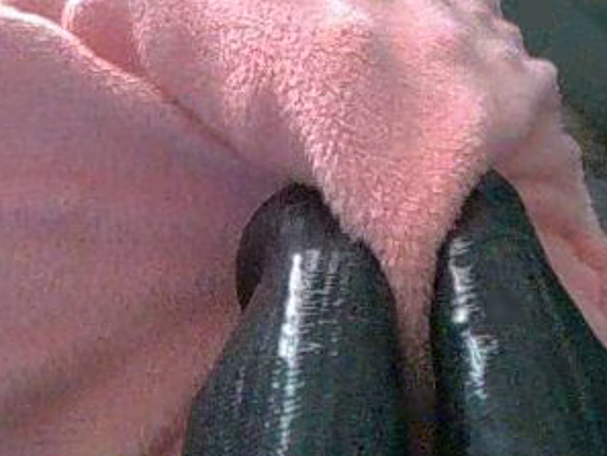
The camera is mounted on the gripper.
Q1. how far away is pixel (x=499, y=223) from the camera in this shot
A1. 2.9 inches

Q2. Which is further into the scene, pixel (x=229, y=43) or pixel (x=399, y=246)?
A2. Pixel (x=229, y=43)

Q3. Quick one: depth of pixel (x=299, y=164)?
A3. 3.3 inches

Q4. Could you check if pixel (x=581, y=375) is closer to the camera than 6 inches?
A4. Yes

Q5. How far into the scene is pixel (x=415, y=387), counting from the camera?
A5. 2.8 inches

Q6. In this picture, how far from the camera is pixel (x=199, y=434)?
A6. 2.5 inches

